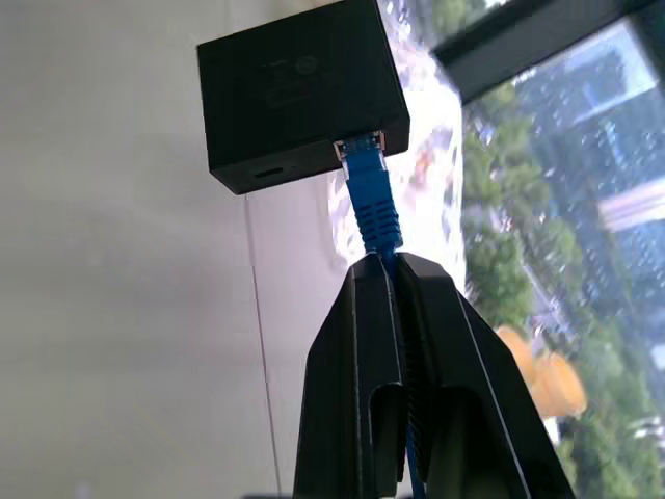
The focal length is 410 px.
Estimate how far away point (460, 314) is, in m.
0.069
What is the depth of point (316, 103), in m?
0.106
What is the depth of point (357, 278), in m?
0.081
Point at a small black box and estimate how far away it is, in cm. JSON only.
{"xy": [296, 83], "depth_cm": 10.8}
